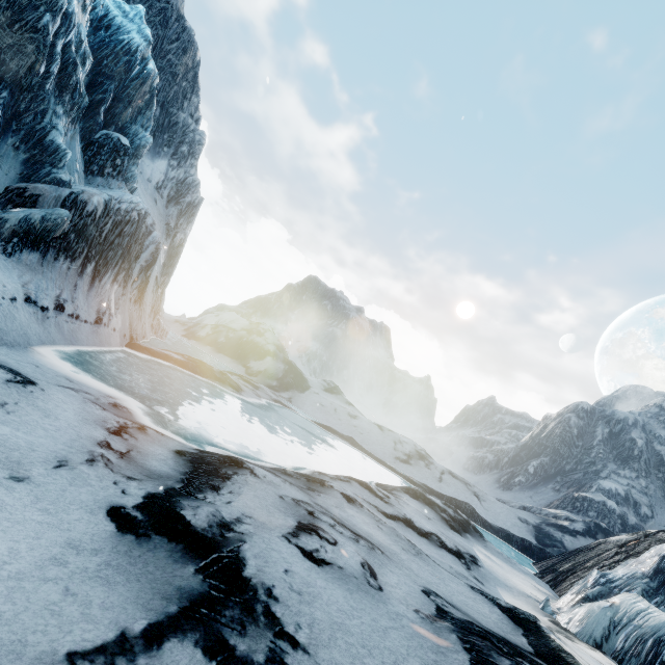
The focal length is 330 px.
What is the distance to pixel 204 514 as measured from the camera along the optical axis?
455 centimetres

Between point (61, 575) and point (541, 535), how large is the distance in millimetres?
36815

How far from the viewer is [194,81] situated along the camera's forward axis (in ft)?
93.0

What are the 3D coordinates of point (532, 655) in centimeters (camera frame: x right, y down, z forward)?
(314, 507, 523)

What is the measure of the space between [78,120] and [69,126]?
22.2 inches

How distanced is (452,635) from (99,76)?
19.9m

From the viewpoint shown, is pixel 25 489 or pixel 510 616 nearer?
pixel 25 489

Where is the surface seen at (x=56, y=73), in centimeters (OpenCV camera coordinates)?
(-898, -844, 1082)

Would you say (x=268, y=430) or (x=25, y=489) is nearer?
(x=25, y=489)

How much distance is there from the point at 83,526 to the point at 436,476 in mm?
33538

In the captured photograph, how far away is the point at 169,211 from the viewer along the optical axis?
24.9 meters

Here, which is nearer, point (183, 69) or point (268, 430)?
point (268, 430)

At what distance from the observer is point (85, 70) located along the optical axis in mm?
11938

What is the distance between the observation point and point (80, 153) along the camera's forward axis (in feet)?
43.7

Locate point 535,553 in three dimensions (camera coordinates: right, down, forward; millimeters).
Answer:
(13851, 15056, 22672)

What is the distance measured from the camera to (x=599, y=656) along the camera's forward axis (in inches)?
335

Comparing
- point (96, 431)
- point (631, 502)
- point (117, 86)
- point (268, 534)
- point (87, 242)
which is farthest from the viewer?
point (631, 502)

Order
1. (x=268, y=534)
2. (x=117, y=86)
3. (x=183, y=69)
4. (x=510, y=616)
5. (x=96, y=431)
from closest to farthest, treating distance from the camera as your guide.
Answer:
(x=268, y=534)
(x=96, y=431)
(x=510, y=616)
(x=117, y=86)
(x=183, y=69)

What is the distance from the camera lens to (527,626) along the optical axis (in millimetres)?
6465

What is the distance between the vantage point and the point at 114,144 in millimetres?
14359

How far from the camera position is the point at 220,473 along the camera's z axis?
6449 millimetres

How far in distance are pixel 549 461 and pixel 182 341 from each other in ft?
178

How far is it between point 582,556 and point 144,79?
3108 cm
